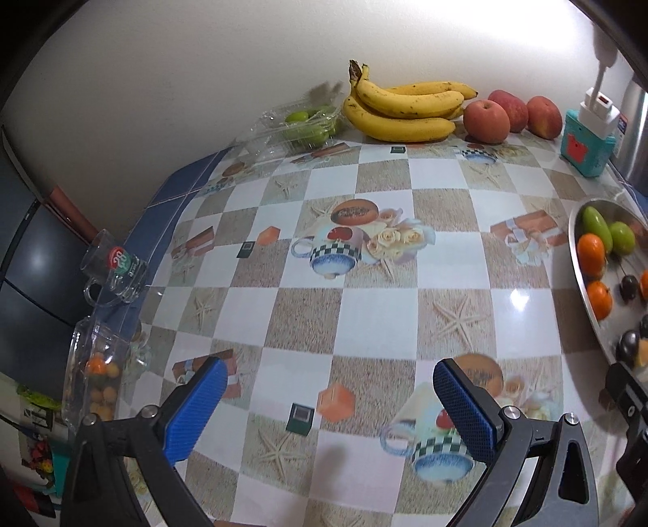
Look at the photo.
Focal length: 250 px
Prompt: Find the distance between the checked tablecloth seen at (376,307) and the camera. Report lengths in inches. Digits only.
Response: 8.2

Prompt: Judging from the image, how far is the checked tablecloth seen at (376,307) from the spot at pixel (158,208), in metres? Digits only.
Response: 0.566

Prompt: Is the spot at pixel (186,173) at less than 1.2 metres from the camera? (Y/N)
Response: Y.

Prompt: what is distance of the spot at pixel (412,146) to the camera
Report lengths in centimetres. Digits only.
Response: 30.4

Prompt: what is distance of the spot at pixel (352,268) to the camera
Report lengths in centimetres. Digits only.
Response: 23.4

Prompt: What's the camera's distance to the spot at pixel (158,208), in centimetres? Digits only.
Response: 47.9

